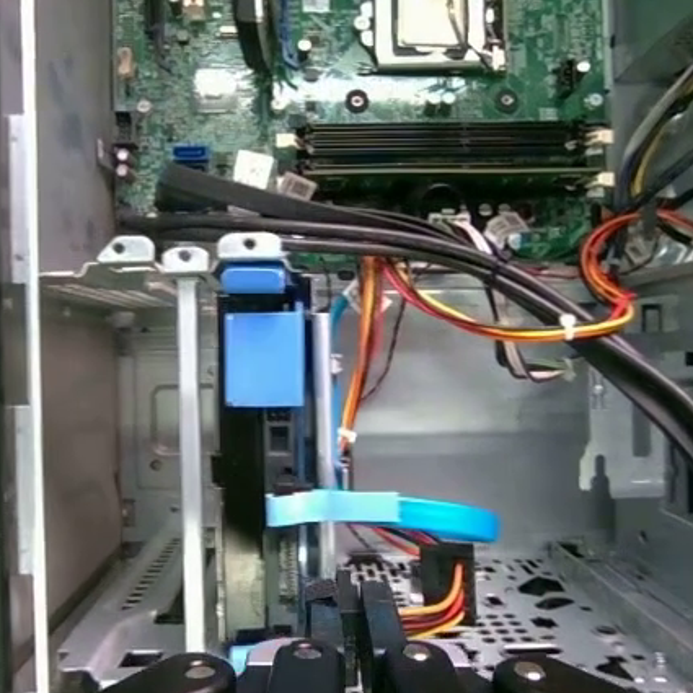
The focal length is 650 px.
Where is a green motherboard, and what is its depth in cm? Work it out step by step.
Position in the image: (189, 92)
Edge pixels: (116, 83), (605, 83)
Apparent size = 605 − 116 = 489 px
Real size ≈ 24.3 cm
Distance = focal length × real size ÷ apparent size = 650 × 24.3 ÷ 489 = 32.3 cm
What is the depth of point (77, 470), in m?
0.259
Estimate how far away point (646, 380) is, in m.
0.227
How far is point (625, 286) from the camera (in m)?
0.294
